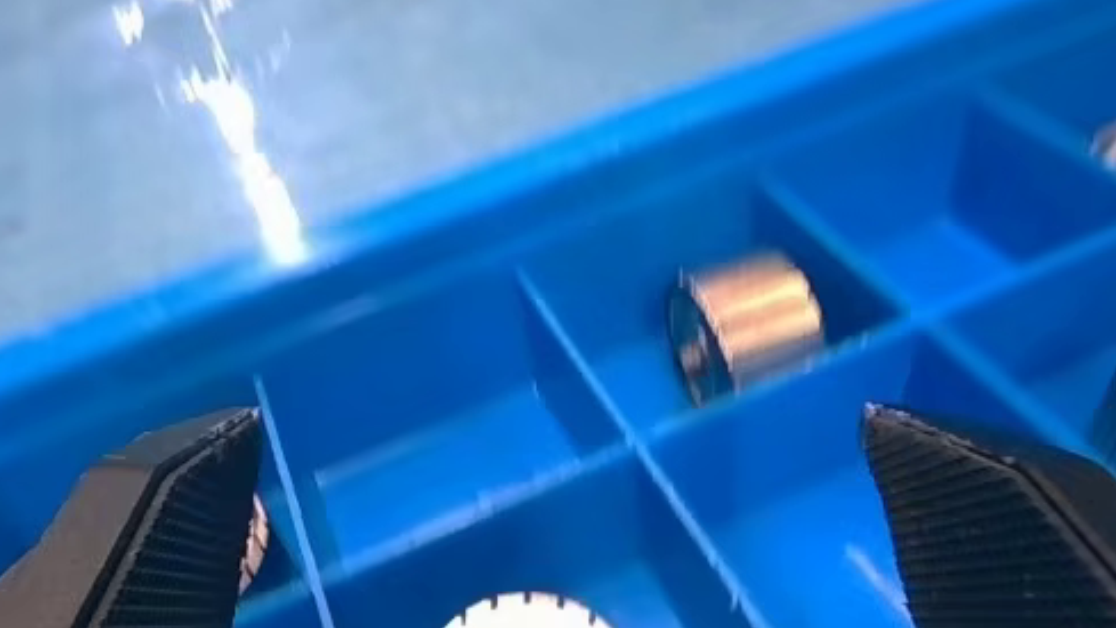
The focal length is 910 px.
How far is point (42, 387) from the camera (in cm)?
15.6
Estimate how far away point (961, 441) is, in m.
0.085
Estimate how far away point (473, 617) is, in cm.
14.9
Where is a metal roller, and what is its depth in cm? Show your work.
Position in the image: (742, 318)
Endpoints: (673, 347), (808, 290)
Apparent span = sqrt((808 - 673)^2 + (347 - 290)^2) = 147 px
True span ≈ 2.9 cm
Distance = focal length * true span / apparent span = 910 * 2.9 / 147 = 18.0 cm
